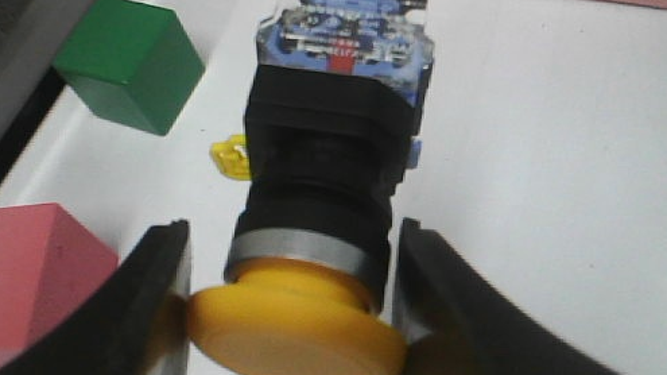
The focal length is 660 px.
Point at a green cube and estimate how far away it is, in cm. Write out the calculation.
Pixel: (130, 62)
Opposite edges: (75, 27), (188, 95)
Span in pixels = sqrt((188 - 75)^2 + (95 - 27)^2) = 132 px
Actual span: about 6.3 cm
Distance from the camera = focal length * actual span / span in pixels = 660 * 6.3 / 132 = 31.5 cm
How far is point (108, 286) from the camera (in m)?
0.09
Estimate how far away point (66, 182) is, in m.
0.33
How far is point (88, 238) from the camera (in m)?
0.28
